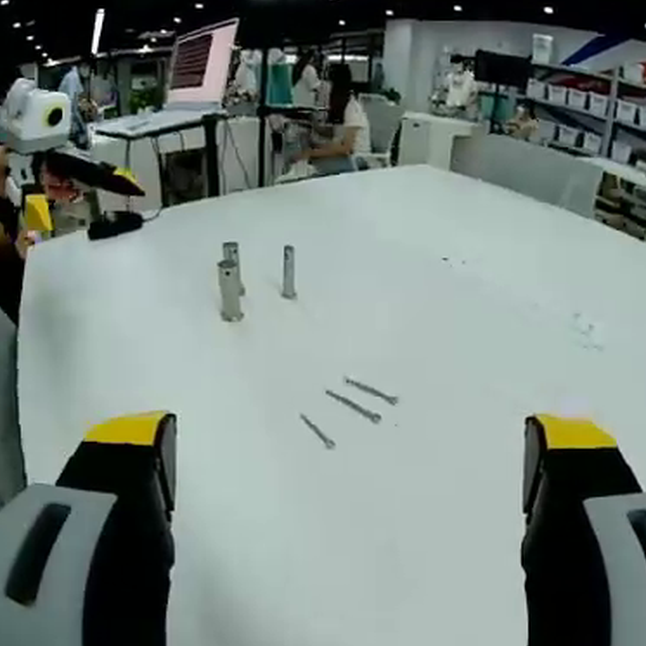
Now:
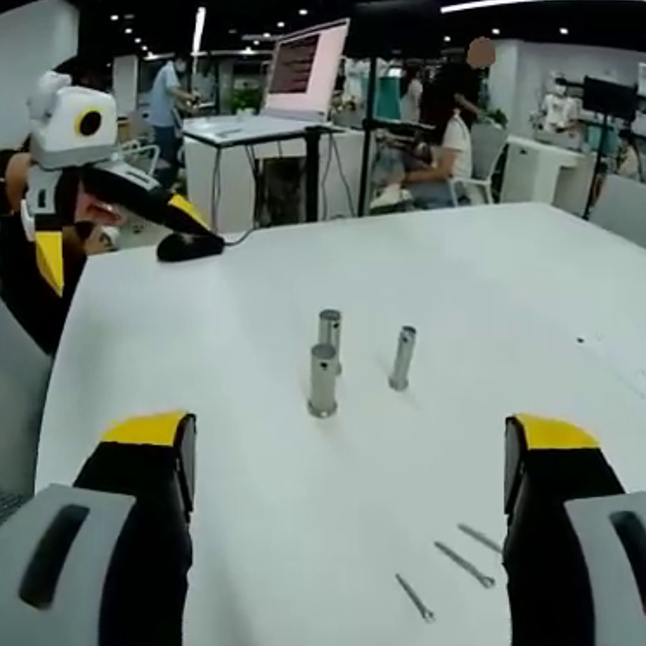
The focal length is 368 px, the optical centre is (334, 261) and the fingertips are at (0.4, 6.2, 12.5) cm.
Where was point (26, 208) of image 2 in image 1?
[13, 182]
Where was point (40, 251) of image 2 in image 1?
[32, 212]
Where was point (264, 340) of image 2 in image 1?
[186, 289]
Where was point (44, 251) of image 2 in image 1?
[37, 210]
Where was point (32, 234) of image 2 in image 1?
[19, 200]
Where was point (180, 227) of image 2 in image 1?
[127, 191]
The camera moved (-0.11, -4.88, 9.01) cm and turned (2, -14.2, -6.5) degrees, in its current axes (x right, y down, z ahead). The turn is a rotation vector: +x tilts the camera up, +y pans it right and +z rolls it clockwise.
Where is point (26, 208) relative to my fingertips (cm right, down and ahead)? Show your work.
In image 1: (13, 182)
Lens distortion: too large to triangulate
Depth by eye ≈ 19.7 cm
Right of the camera ≈ -22.5 cm
Down from the camera ≈ -3.9 cm
From the fingertips = (right, down, depth) - fingertips = (-22.5, -3.9, 19.7) - (0.4, 6.2, 12.5) = (-22.9, -10.1, 7.2) cm
Would the fingertips close on that exact spot? no
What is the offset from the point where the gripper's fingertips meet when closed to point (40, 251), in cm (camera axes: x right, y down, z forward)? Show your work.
In image 1: (32, 212)
Lens distortion: too large to triangulate
Depth by eye ≈ 20.0 cm
Right of the camera ≈ -20.9 cm
Down from the camera ≈ -0.7 cm
From the fingertips = (right, down, depth) - fingertips = (-20.9, -0.7, 20.0) - (0.4, 6.2, 12.5) = (-21.3, -6.9, 7.5) cm
Would the fingertips close on that exact spot? no
